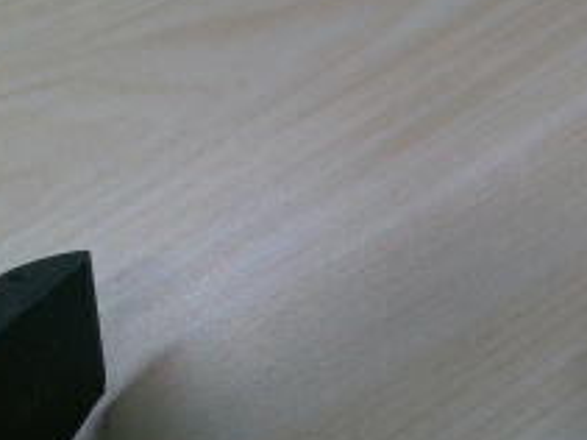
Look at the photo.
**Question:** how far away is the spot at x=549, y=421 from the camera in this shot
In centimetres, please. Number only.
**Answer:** 12.1

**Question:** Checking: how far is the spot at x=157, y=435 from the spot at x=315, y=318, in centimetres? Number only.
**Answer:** 4.2

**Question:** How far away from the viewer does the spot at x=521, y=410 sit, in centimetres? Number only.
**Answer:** 12.3

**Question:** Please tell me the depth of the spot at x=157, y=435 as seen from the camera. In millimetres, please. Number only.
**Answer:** 128

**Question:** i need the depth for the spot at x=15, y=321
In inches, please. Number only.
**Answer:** 3.2

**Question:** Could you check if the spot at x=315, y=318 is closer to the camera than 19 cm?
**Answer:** yes

